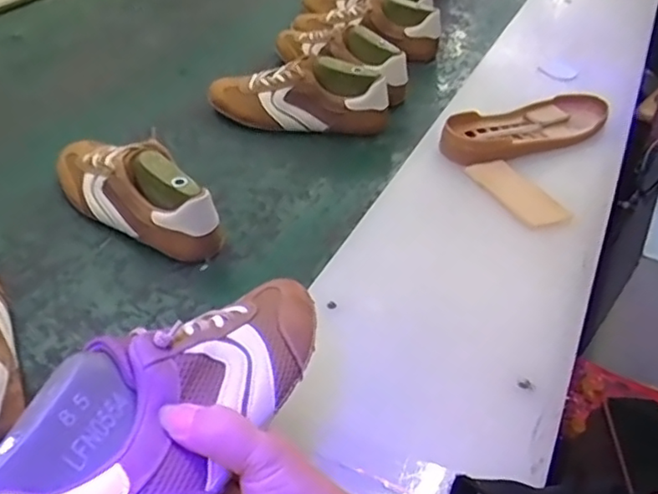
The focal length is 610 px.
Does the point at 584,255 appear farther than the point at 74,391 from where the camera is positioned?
Yes

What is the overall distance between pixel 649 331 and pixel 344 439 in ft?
1.868

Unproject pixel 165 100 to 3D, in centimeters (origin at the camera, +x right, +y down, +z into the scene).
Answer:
(-25.5, -23.1, 98.4)

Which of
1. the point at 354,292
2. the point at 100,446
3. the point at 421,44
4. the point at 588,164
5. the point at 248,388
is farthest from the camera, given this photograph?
the point at 421,44

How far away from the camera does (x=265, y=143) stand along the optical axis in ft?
2.934

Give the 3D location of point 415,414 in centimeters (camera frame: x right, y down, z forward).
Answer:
(6.7, 13.0, 47.4)

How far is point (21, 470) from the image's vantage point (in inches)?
10.69

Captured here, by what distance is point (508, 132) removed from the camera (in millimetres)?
795

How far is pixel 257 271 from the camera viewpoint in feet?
2.264

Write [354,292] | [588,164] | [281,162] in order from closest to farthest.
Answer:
[354,292], [588,164], [281,162]

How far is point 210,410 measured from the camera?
318mm

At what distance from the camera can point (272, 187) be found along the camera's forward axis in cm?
80.7

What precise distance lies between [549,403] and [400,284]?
0.574 ft

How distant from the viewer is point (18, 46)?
118.5cm

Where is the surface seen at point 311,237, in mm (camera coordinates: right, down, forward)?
(-20, -11, 730)

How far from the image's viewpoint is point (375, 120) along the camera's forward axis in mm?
884

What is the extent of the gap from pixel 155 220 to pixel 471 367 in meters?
0.371

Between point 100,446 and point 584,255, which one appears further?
point 584,255

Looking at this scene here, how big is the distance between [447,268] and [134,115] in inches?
22.87

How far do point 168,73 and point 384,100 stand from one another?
39.3cm

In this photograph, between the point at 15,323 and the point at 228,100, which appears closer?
the point at 15,323

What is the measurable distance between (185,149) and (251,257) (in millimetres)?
258

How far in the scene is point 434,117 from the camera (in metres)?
0.924
